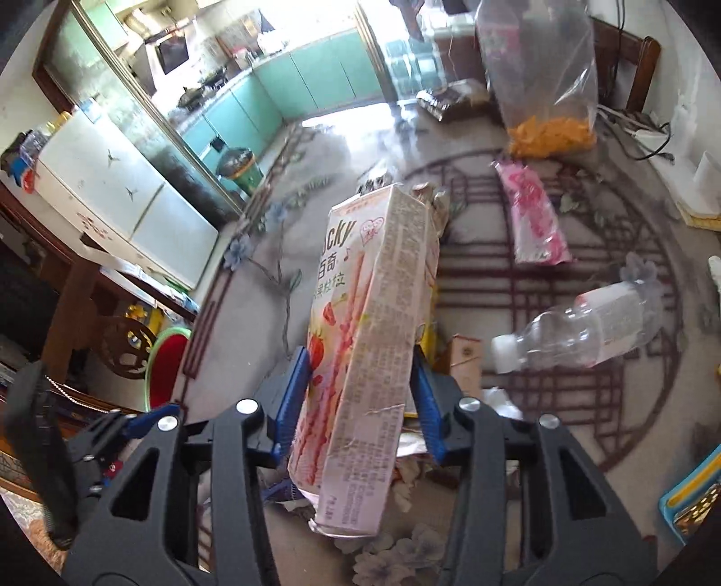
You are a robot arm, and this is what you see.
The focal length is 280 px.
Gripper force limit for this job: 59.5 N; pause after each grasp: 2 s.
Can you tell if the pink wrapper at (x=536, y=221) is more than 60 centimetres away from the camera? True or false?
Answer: False.
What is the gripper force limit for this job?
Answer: The gripper force limit is 59.5 N.
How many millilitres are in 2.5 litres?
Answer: 2500 millilitres
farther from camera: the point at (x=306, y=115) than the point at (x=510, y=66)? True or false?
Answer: True.
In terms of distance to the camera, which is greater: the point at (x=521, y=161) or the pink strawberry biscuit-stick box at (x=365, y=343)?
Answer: When the point at (x=521, y=161) and the pink strawberry biscuit-stick box at (x=365, y=343) are compared by camera distance, the farther is the point at (x=521, y=161).
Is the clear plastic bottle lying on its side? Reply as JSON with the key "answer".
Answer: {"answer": "yes"}
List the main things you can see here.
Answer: snack box, gripper, bottle, wrappers, plastic bag, table, refrigerator, kitchen cabinets
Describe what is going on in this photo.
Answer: A gripper with blue-lined fingers holds a snack box above a cluttered table decorated with flowers and a lattice pattern. Wrappers, a bottle and a plastic bag lie on the table. Behind it are a white refrigerator and a kitchen with light green cabinets.
